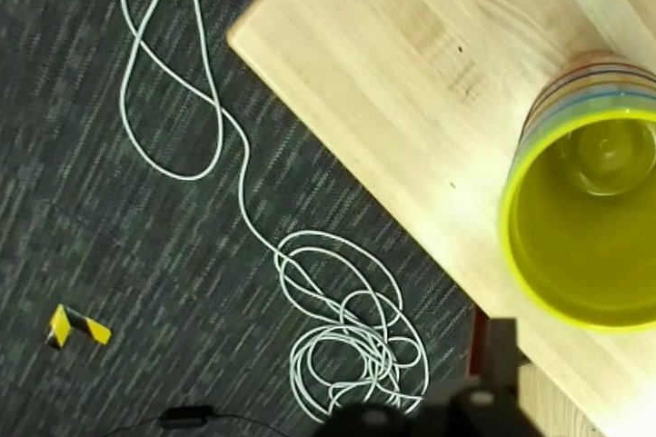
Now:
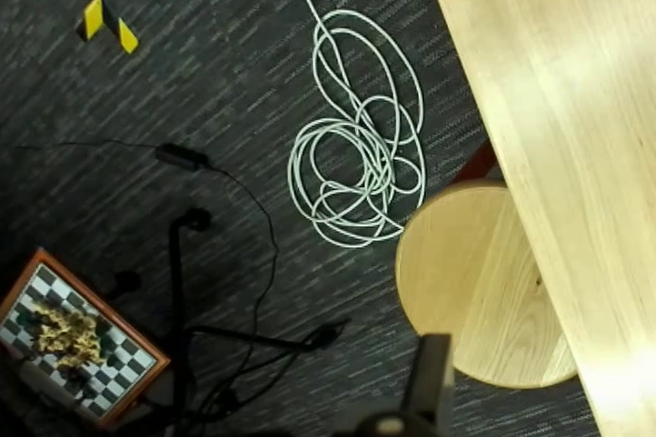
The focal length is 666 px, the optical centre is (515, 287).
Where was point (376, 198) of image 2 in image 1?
[385, 381]
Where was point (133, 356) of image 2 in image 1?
out of view
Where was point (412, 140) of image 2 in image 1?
[399, 318]
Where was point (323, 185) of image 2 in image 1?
[331, 389]
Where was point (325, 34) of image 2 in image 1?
[285, 259]
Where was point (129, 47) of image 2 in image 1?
[103, 339]
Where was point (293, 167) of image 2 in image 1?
[296, 383]
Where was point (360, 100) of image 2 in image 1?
[337, 302]
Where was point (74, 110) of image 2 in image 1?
[68, 414]
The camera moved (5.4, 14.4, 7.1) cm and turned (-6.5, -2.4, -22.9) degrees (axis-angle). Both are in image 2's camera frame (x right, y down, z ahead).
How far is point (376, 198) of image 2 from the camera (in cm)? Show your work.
Match in image 1: (385, 381)
Lens distortion: small
Without the rotation = (385, 381) rotated by (6.5, 2.4, 22.9) degrees = (403, 255)
Disparity in y = 255 − 198 = 57 px
Pixels from centre = 255 − 287 = -32 px
Depth = (focal length × move down − pixels from centre × move ahead) / disparity = (666 × 14.4 − (-32) × 7.1) / 57 = (9590.4 − (-227.2)) / 57 = 9817.6 / 57 = 172.2 cm
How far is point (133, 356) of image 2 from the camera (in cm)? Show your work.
Match in image 1: out of view, so can't triangulate
Depth ≈ 160.0 cm
